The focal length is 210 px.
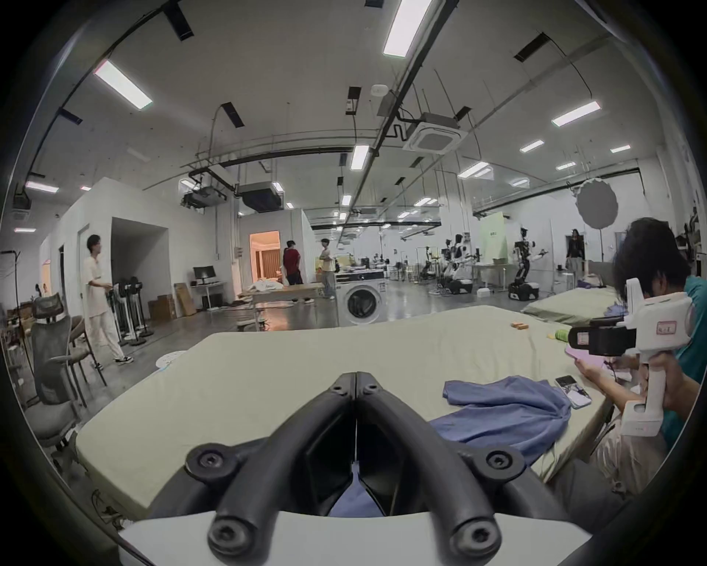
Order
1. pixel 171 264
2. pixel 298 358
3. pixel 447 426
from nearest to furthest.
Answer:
pixel 447 426 → pixel 298 358 → pixel 171 264

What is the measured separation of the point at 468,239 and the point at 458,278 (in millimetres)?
2751

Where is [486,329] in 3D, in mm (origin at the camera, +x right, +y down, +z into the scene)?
(697, 241, 939)

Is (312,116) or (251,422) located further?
(312,116)

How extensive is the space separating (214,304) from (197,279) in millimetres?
895

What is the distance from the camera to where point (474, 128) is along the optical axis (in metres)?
3.779

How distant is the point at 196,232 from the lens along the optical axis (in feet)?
16.971

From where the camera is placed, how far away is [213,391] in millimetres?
534

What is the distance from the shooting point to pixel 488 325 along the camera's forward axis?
0.989m

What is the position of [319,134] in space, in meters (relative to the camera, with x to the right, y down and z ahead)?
(-1.121, -4.746, 5.518)

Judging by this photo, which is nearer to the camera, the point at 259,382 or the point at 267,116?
the point at 259,382

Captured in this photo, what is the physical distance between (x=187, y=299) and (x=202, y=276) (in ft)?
2.743

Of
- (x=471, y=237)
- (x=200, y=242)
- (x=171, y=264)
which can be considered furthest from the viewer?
(x=471, y=237)

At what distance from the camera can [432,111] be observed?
173.83 inches

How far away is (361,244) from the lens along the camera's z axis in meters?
8.567

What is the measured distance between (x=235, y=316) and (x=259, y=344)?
4177 millimetres

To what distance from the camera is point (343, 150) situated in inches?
176.24

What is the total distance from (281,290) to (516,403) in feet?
7.655

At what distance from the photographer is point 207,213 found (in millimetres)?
5829

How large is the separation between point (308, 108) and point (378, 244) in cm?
584.4

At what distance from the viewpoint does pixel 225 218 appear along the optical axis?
600.1 cm

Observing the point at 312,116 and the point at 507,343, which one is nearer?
the point at 507,343

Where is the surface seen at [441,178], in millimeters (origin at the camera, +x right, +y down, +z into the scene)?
(3438, -4123, 7092)
